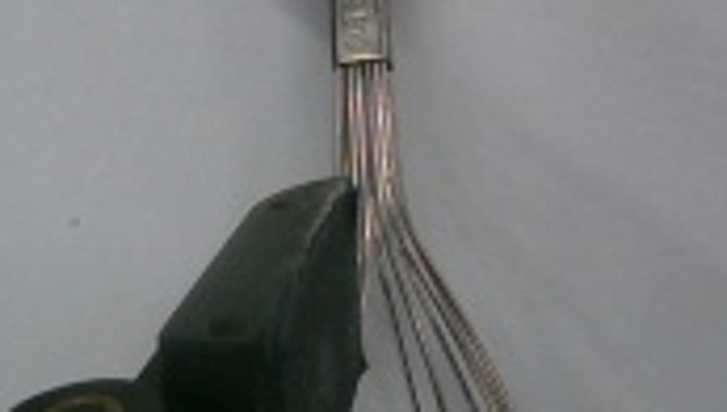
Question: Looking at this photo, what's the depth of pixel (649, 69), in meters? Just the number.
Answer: 0.175

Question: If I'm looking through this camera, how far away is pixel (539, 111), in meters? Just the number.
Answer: 0.174

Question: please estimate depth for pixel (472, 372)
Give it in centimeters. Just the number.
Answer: 16.0

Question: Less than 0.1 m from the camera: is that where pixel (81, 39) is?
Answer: no

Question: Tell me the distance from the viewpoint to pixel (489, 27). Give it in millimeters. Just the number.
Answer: 179

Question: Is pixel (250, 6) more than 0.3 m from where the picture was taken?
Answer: no

